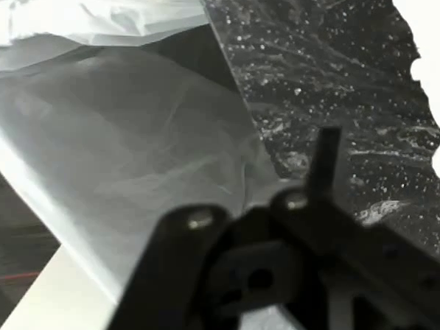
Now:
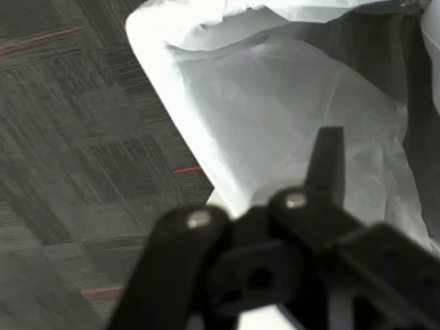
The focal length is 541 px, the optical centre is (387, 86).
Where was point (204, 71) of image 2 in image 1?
[11, 90]
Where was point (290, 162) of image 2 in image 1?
[118, 178]
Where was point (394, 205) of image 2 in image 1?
hidden
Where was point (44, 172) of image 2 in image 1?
out of view
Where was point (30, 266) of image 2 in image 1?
out of view
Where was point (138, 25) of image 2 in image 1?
out of view
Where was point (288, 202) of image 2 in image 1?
on the gripper
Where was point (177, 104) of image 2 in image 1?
out of view
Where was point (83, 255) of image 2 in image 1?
out of view
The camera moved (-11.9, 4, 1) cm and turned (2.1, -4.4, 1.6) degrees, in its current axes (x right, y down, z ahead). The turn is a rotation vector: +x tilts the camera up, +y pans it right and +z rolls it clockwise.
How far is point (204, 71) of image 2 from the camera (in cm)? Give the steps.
Match in image 1: (11, 90)
Lens distortion: small
Corrected for the turn = (11, 90) rotated by (-2.1, 4.4, -1.6) degrees = (70, 119)
Shift in x = 70 - 204 = -134 px
Pixels from centre = 70 - 387 = -317 px
Depth = (focal length × move right - pixels from centre × move ahead) / shift = (541 × (-11.9) - (-317) × 1) / (-134) = (-6437.9 - (-317)) / (-134) = -6120.9 / (-134) = 45.7 cm
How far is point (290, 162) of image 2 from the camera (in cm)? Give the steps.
Match in image 1: (118, 178)
Lens distortion: small
Corrected for the turn = (118, 178) rotated by (-2.1, 4.4, -1.6) degrees = (169, 202)
Shift in x = 169 - 290 = -121 px
Pixels from centre = 169 - 387 = -218 px
Depth = (focal length × move right - pixels from centre × move ahead) / shift = (541 × (-11.9) - (-218) × 1) / (-121) = (-6437.9 - (-218)) / (-121) = -6219.9 / (-121) = 51.4 cm
